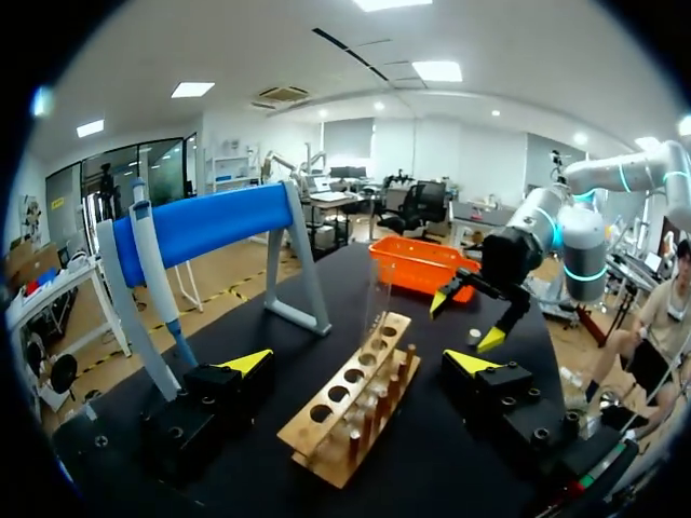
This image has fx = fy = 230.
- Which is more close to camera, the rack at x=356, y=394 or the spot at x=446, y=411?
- The rack at x=356, y=394.
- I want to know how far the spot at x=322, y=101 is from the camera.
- 3576 mm.
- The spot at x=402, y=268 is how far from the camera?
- 563 mm.
